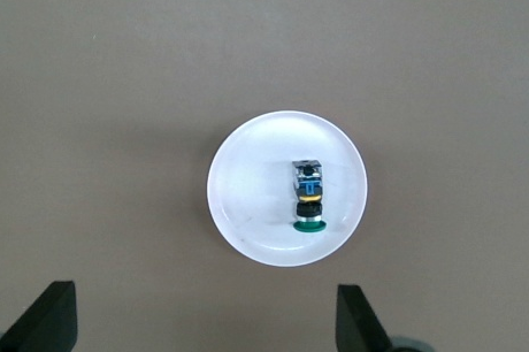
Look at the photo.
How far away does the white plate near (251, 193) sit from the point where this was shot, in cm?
about 53.0 centimeters
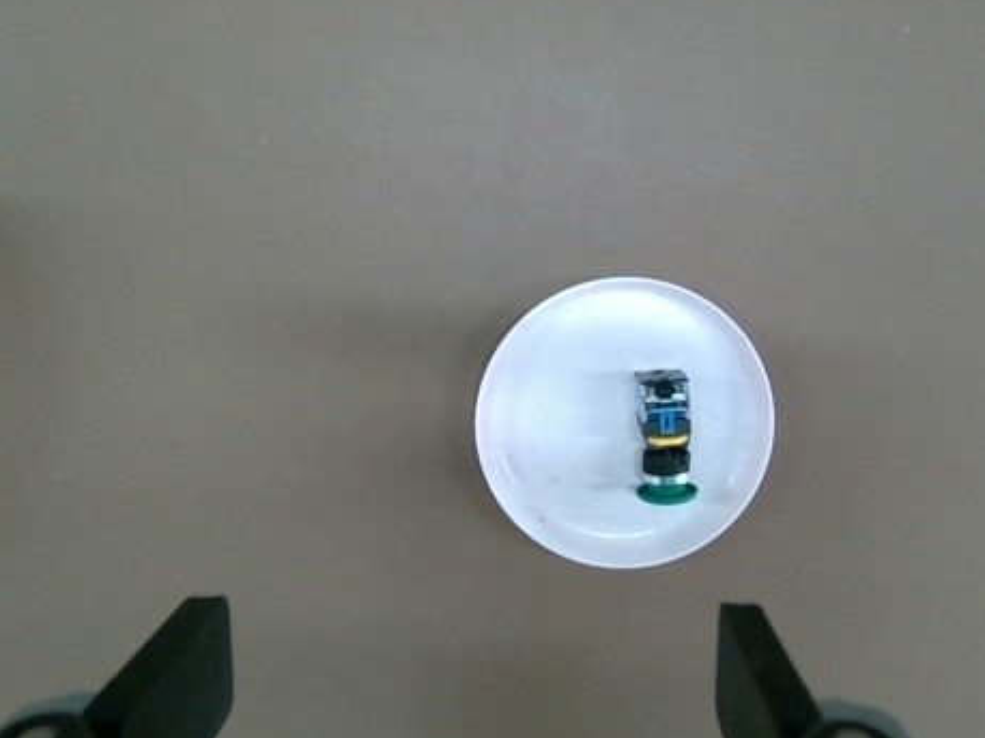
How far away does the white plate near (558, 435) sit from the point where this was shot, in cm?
about 53.0 centimeters
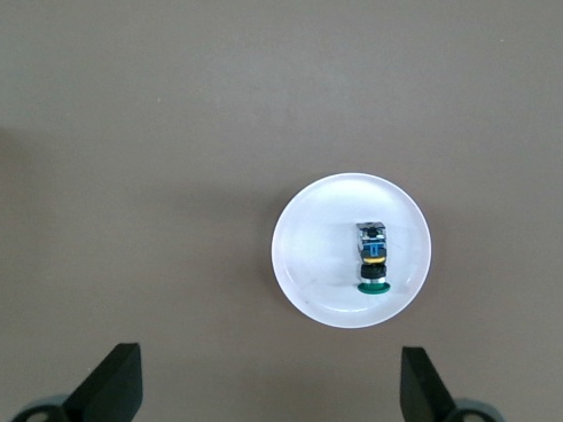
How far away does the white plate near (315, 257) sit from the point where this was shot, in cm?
about 53.0 centimeters
